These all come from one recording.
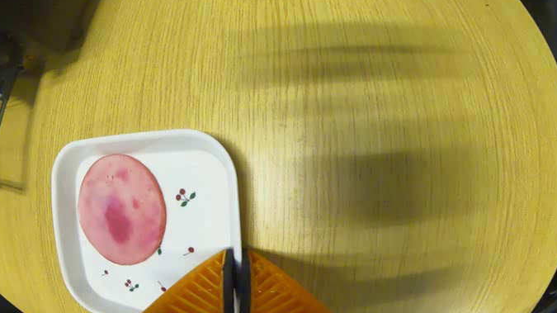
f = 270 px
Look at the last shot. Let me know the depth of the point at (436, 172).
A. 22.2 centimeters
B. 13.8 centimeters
B

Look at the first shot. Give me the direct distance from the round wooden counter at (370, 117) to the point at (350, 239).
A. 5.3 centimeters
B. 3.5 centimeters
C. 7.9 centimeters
C

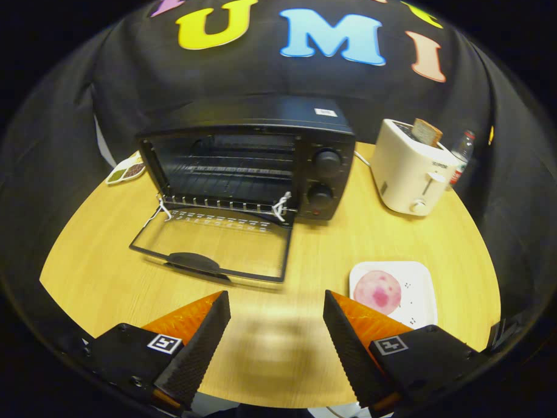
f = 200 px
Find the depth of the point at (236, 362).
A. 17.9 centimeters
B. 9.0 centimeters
A

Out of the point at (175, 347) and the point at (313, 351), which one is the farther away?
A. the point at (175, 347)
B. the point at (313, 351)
B

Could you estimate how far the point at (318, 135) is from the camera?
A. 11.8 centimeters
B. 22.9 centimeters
B

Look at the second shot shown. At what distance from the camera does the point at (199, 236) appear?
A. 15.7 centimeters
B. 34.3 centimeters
B

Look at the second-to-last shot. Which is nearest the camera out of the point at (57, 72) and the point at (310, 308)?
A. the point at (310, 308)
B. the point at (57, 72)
A

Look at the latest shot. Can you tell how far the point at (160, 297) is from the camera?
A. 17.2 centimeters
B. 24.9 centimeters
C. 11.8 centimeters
B

